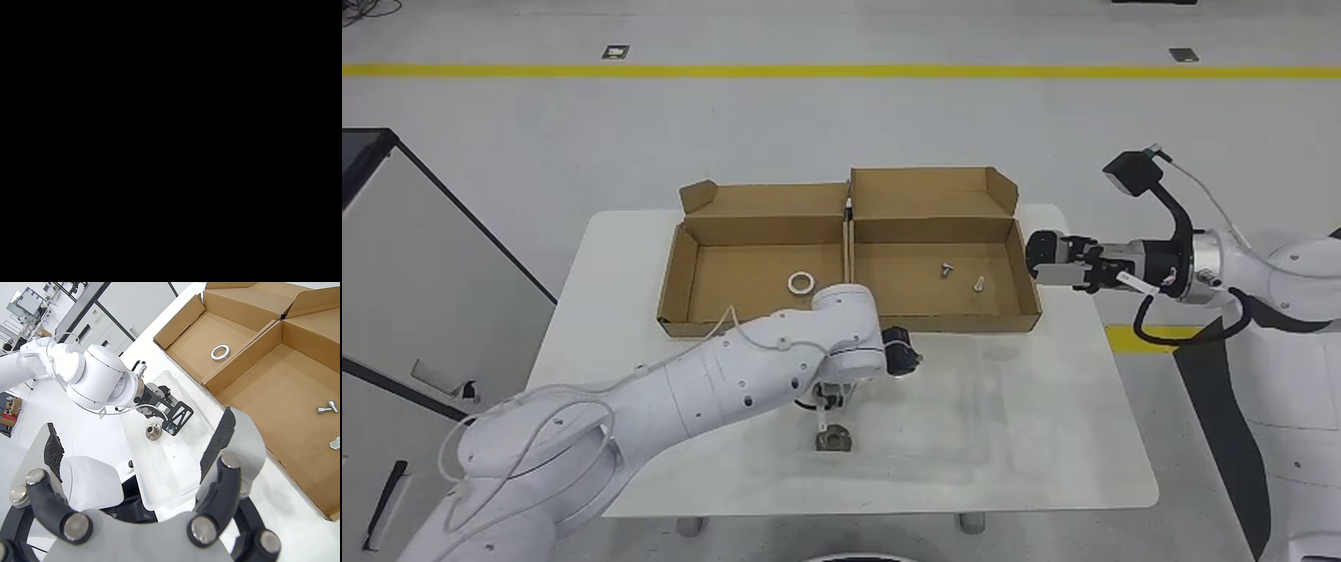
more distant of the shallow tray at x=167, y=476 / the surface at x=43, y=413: The surface at x=43, y=413
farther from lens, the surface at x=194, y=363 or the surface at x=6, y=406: The surface at x=6, y=406
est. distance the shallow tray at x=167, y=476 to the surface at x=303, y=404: 0.338 m
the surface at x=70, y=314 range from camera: 0.908 m
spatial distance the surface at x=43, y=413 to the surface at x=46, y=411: 0.099 m
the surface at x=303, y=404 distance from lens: 0.360 m
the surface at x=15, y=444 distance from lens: 0.357 m
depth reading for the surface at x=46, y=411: 3.438 m
